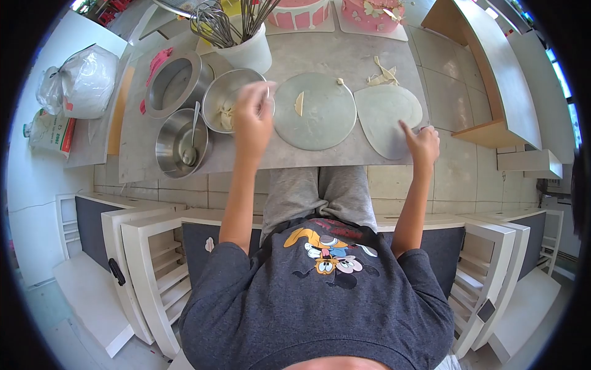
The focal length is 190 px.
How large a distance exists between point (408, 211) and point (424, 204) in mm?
38

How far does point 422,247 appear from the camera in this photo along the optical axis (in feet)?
1.873

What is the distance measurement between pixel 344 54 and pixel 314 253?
461 millimetres

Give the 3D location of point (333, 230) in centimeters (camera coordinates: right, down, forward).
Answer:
(7.9, 9.3, 37.9)

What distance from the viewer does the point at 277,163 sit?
16.38 inches

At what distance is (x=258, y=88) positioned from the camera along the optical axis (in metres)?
0.257

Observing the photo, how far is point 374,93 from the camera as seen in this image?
0.385m

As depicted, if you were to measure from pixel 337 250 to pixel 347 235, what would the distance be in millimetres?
86

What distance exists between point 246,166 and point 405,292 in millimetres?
289

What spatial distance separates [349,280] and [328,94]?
37.6 centimetres

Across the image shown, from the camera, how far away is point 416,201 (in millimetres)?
313

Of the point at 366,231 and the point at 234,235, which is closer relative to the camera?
the point at 234,235

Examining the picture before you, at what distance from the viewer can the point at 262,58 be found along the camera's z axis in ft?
1.167

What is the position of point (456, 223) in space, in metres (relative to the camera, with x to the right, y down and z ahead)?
(0.718, 0.163, 0.609)

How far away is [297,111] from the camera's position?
0.403 meters

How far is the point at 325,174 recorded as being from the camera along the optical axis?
499 mm

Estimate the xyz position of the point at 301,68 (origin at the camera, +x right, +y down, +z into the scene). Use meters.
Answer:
(0.014, -0.288, 0.405)

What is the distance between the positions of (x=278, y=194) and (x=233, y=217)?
6.24 inches

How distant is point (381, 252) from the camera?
0.299m
